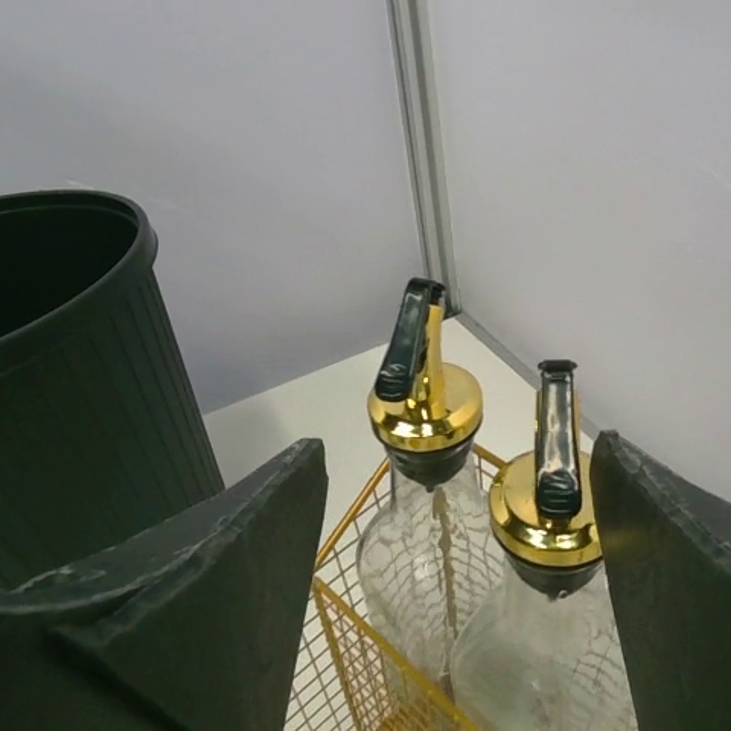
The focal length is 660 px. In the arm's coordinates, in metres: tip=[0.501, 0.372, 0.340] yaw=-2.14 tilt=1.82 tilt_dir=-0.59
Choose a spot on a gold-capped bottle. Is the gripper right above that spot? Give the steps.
Gold-capped bottle: at (428, 559)
Spot straight below the gripper: (487, 678)
Error right in the picture ≈ -0.019 m
Error up in the picture ≈ 0.035 m
Picture right, in the arm's axes = (cos(yaw), sin(yaw)) = (cos(-2.14), sin(-2.14)) = (-0.539, -0.842)
Picture up, in the arm's axes = (-sin(yaw), cos(yaw)) = (0.842, -0.539)
Move = error right · picture right + error up · picture up = -0.019 · (-0.539, -0.842) + 0.035 · (0.842, -0.539) = (0.040, -0.003) m
Goal = tip + move = (0.501, 0.372) + (0.040, -0.003) = (0.541, 0.369) m
Length of the move = √(0.040² + (-0.003)²) = 0.040 m
Lined up (within 0.02 m)? 0.040 ≥ 0.02, so no
